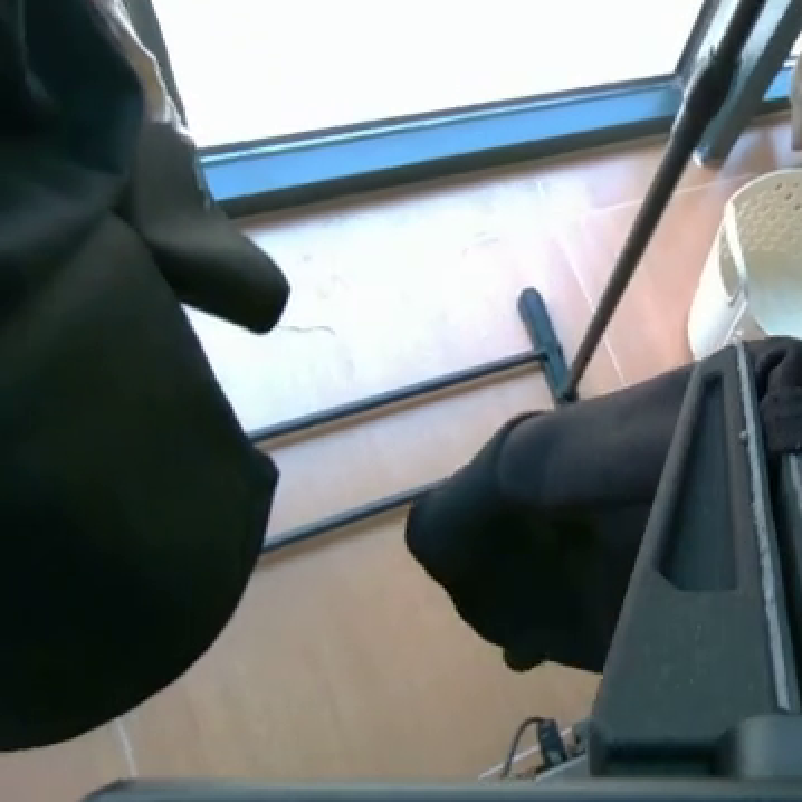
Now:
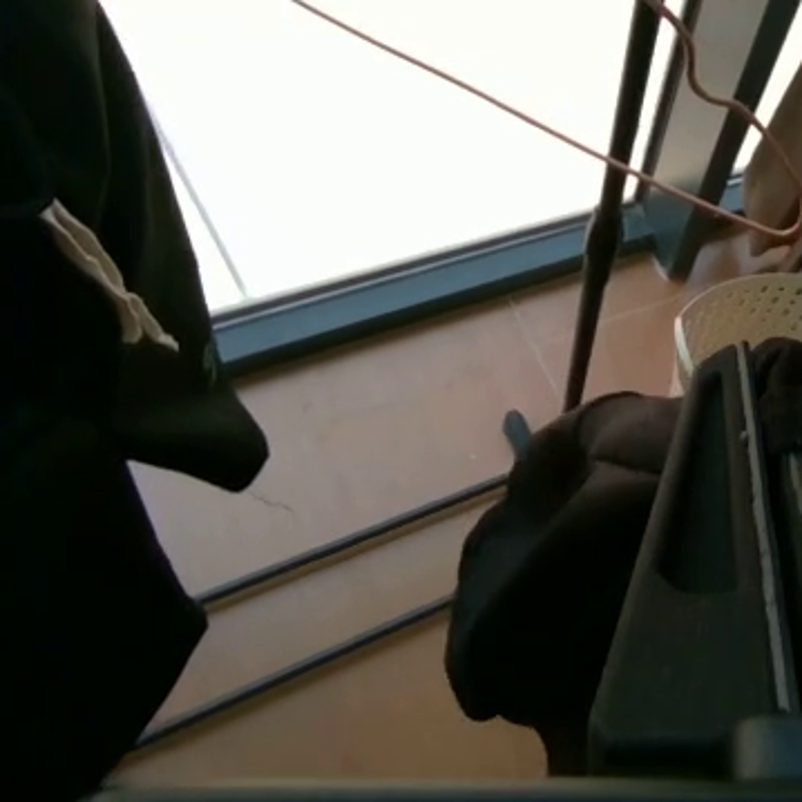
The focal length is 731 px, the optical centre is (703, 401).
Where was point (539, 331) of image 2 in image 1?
[560, 206]
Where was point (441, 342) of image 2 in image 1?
[455, 205]
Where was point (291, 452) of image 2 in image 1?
[288, 307]
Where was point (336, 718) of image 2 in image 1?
[331, 590]
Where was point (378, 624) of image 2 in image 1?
[378, 499]
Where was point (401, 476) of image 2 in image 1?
[406, 346]
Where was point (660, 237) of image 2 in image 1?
[700, 117]
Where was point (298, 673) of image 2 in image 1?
[292, 541]
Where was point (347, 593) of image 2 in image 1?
[345, 463]
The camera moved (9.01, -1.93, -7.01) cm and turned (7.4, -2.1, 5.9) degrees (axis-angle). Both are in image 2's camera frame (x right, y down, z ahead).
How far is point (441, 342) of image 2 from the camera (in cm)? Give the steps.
Same point in image 1: (455, 205)
Lens distortion: small
Without the rotation = (455, 205) rotated by (-7.4, 2.1, -5.9) degrees = (477, 329)
Shift in x = 477 - 441 = 36 px
Pixels from centre = 477 - 703 = -226 px
Depth = (focal length · move right - pixels from centre · move ahead) / shift = (731 · 9.01 - (-226) · (-7.01)) / 36 = (6586.31 - 1584.26) / 36 = 5002.05 / 36 = 138.9 cm
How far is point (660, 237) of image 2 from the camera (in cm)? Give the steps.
Same point in image 1: (700, 117)
Lens distortion: small
Without the rotation = (700, 117) rotated by (-7.4, 2.1, -5.9) degrees = (703, 221)
Shift in x = 703 - 660 = 43 px
Pixels from centre = 703 - 703 = 0 px
Depth = (focal length · move right - pixels from centre · move ahead) / shift = (731 · 9.01 - 0 · (-7.01)) / 43 = (6586.31 - 0) / 43 = 6586.31 / 43 = 153.2 cm
